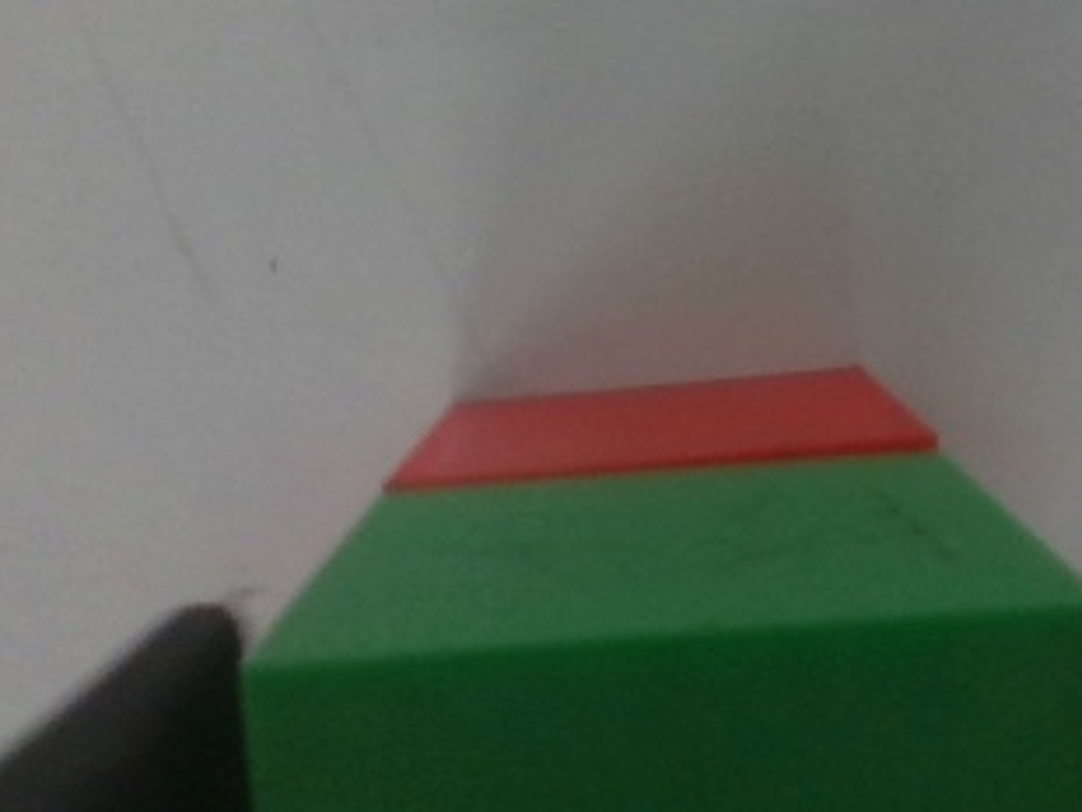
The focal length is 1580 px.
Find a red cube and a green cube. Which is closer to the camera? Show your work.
Red cube: pixel (660, 425), depth: about 17.3 cm
Green cube: pixel (684, 698), depth: about 10.0 cm
Compare the depths: 10.0 < 17.3
Closer to the camera: green cube
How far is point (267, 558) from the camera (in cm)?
19.2
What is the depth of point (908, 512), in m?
0.139
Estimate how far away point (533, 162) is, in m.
0.186
